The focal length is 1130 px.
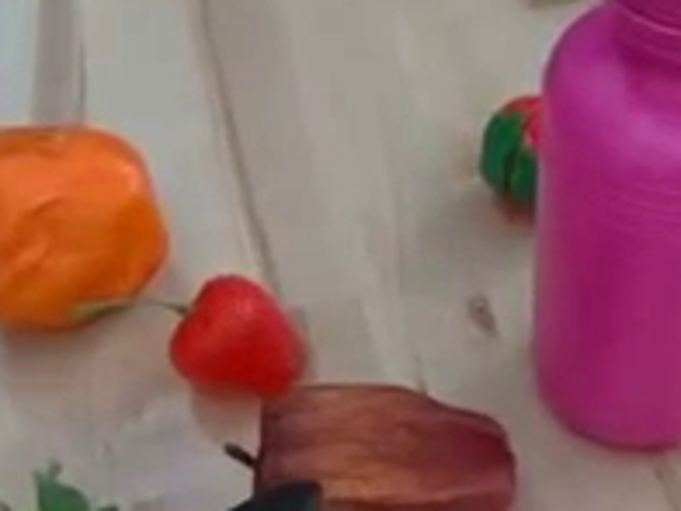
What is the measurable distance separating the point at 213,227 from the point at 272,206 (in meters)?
0.02

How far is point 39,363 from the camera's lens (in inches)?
16.42

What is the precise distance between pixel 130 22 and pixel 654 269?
1.046ft

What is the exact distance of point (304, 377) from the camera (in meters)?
0.40

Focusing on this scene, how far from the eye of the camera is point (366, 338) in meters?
0.41

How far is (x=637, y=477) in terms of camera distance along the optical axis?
0.36 metres

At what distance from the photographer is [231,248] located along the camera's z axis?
0.44 m

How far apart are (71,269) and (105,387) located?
0.04m

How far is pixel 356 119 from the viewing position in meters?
0.48

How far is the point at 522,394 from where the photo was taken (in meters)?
0.38

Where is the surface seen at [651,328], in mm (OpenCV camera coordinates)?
(88, 20, 311)

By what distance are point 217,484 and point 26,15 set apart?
26.7cm

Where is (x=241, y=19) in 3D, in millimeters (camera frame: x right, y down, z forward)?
(-41, -104, 534)

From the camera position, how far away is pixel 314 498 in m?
0.10

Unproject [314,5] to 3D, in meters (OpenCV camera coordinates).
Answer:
(-0.009, -0.112, 0.535)

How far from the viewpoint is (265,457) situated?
315mm

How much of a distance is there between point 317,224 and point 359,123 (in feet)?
0.19
